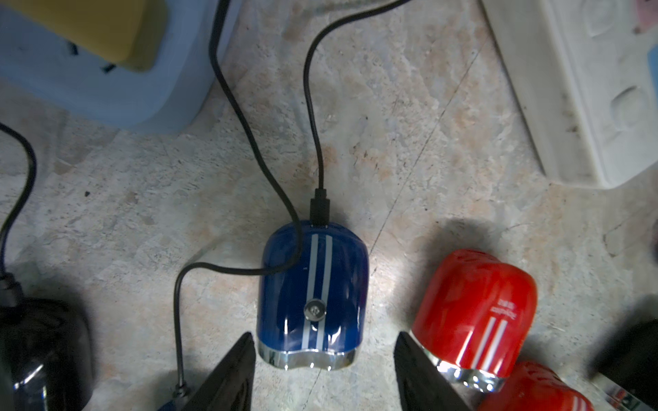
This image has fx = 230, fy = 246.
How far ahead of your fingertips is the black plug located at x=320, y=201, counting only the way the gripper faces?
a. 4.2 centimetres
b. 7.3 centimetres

a

